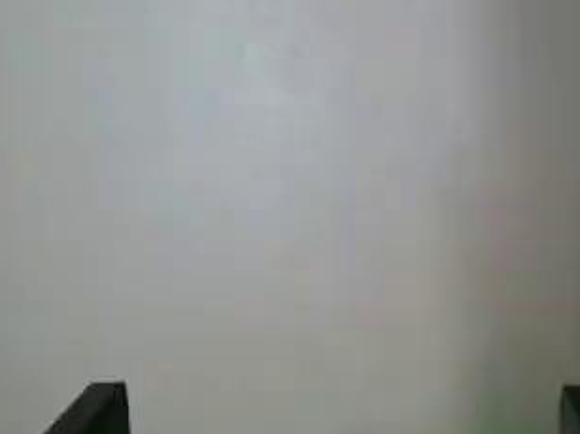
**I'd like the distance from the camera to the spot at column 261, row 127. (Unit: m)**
Roughly 0.551 metres.

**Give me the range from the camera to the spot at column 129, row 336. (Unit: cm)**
Roughly 65.3 centimetres.

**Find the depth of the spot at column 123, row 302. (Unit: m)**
Roughly 0.637 metres.

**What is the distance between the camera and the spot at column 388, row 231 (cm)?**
Roughly 57.6 centimetres.

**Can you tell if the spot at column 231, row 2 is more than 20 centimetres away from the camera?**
Yes.

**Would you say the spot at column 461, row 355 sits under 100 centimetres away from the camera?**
Yes.

